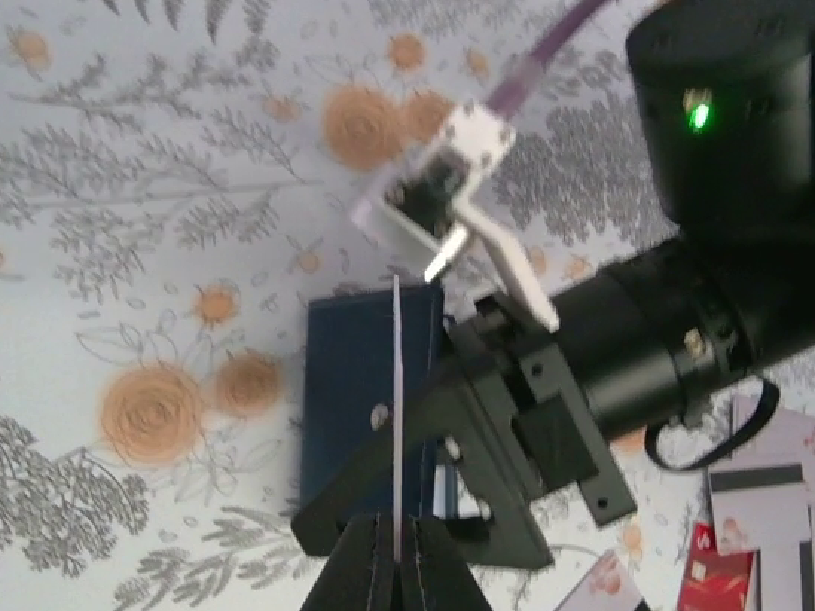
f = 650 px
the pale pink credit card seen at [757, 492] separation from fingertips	38.9 cm
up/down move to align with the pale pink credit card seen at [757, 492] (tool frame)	down 19.7 cm
